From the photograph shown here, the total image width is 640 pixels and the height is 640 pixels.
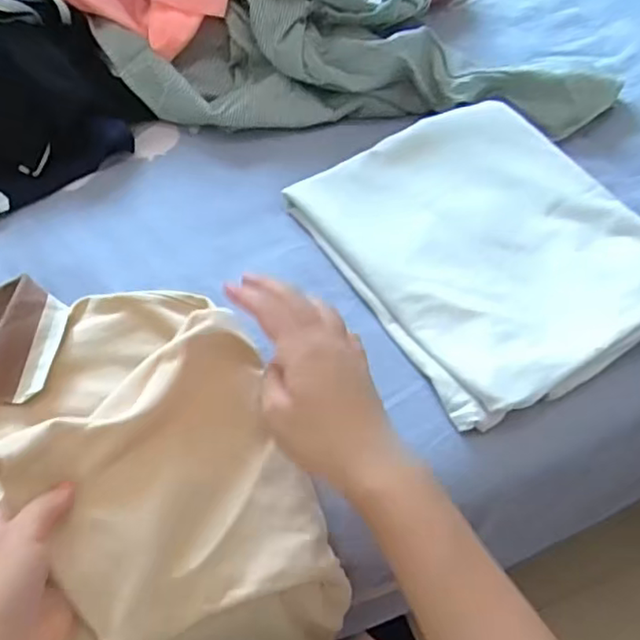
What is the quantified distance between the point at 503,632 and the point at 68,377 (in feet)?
1.020

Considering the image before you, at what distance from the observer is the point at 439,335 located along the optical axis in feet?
1.486

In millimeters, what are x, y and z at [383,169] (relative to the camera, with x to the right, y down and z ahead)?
(48, -121, 534)

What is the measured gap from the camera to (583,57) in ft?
2.225

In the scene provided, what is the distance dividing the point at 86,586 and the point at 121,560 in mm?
24

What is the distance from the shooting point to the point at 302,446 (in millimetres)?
331

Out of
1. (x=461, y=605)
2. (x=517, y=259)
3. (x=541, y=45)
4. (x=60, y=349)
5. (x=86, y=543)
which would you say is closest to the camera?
(x=461, y=605)

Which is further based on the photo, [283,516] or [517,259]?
[517,259]

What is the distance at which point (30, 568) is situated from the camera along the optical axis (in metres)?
0.287

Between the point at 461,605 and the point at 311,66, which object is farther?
the point at 311,66

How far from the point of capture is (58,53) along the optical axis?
1.790ft

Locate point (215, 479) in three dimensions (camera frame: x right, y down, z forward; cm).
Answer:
(-6.5, 9.8, 37.1)

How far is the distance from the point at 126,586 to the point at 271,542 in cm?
8.9

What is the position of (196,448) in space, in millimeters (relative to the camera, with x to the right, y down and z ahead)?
(-76, 79, 372)

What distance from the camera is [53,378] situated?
1.375ft

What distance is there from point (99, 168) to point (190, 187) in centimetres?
8.9

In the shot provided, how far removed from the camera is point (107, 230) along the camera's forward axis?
0.512m

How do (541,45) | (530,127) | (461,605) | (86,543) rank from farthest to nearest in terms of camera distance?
(541,45) → (530,127) → (86,543) → (461,605)

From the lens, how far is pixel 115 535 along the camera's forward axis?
0.337m

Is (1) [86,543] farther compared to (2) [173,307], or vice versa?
(2) [173,307]

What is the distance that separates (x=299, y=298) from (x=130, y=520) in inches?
6.51

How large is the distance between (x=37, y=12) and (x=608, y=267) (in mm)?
518

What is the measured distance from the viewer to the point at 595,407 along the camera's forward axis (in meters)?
0.462
